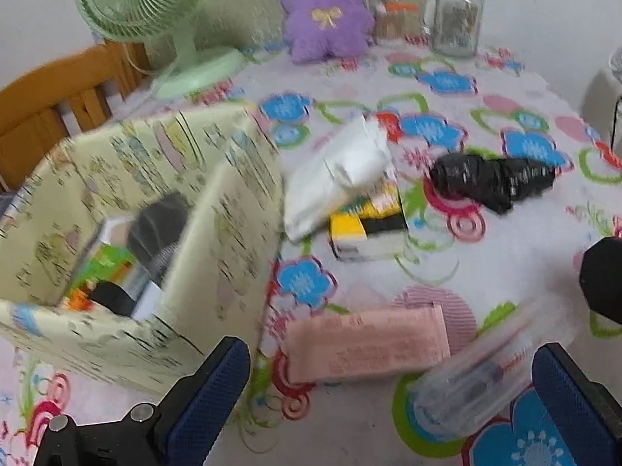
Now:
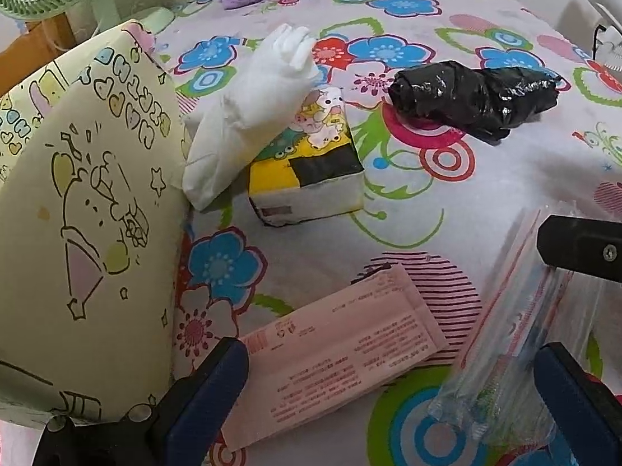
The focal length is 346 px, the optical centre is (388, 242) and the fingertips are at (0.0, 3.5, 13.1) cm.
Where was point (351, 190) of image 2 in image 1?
[398, 241]
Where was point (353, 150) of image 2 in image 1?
[402, 216]
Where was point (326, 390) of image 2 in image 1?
[370, 367]
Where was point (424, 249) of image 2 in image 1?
[442, 287]
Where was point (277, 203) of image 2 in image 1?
[349, 246]
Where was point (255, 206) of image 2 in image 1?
[332, 246]
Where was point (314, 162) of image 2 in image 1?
[376, 222]
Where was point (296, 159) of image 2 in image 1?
[365, 219]
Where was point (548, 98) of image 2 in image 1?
[546, 182]
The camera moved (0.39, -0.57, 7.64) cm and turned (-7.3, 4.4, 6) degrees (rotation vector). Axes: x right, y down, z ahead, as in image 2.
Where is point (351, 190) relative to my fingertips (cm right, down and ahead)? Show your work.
In image 1: (398, 241)
Lens distortion: small
Corrected for the turn = (398, 241) rotated by (7.3, -4.4, -6) degrees = (369, 197)
Disparity in x = 369 - 351 = 18 px
Pixels from centre = 369 - 388 = -19 px
Depth = (focal length × move right - pixels from centre × move ahead) / disparity = (346 × 0.39 - (-19) × 7.64) / 18 = (134.94 - (-145.16)) / 18 = 280.1 / 18 = 15.6 cm
Right of the camera = (x - centre x) × depth / focal length = (351 - 388) × 15.6 / 346 = -1.7 cm
Down from the camera = (y - centre y) × depth / focal length = (190 - 242) × 15.6 / 346 = -2.3 cm
From the fingertips = (right, down, depth) - fingertips = (-1.7, -2.3, 15.6) - (0.0, 3.5, 13.1) = (-1.7, -5.8, 2.5) cm
Between the fingers? no
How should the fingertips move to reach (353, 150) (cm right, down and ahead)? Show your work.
In image 1: (402, 216)
Lens distortion: too large to triangulate
Depth ≈ 14.9 cm
Right of the camera ≈ -1.6 cm
Down from the camera ≈ -4.1 cm
From the fingertips = (right, down, depth) - fingertips = (-1.6, -4.1, 14.9) - (0.0, 3.5, 13.1) = (-1.6, -7.6, 1.8) cm
Between the fingers? no
